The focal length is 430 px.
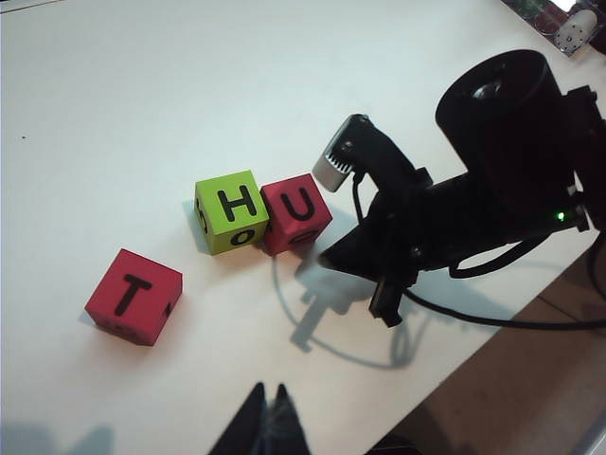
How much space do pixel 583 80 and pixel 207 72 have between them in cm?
56.8

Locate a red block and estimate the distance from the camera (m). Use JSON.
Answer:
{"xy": [133, 297], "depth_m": 0.318}

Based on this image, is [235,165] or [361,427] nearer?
[361,427]

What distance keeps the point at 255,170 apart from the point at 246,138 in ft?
0.128

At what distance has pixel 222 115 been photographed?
46.4cm

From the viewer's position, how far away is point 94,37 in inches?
18.15

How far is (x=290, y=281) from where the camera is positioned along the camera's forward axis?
40.7cm

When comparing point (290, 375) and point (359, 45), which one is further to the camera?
point (359, 45)

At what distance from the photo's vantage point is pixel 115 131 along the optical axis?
0.423 meters

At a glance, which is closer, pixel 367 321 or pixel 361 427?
pixel 361 427

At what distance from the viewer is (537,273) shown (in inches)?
19.19

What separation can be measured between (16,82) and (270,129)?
249mm

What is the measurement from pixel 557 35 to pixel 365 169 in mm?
562

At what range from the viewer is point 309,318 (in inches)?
15.66

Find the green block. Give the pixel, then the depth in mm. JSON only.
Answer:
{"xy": [231, 209], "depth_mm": 366}

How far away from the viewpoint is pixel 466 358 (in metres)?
0.421

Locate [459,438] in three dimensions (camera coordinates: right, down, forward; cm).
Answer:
(39.1, 55.2, 113.7)

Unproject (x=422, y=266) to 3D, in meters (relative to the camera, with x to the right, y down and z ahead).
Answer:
(0.084, 0.029, 0.322)

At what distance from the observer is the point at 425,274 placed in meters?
0.449
